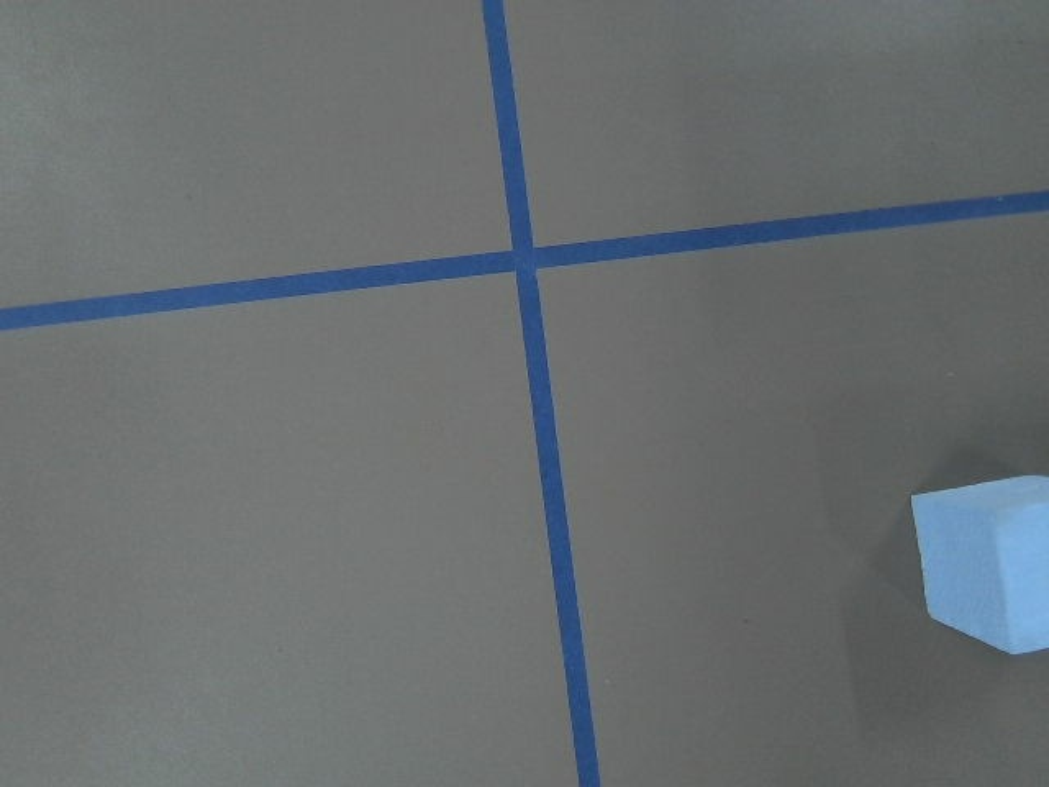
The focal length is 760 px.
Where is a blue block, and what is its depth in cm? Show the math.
Location: (980, 532)
Edge pixels: (980, 484), (980, 638)
Apparent size = 638 - 484 = 154 px
True size: about 7.0 cm
Depth = focal length * true size / apparent size = 760 * 7.0 / 154 = 34.5 cm
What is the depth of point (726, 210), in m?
0.371
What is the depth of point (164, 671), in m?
0.355
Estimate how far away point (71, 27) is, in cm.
35.7
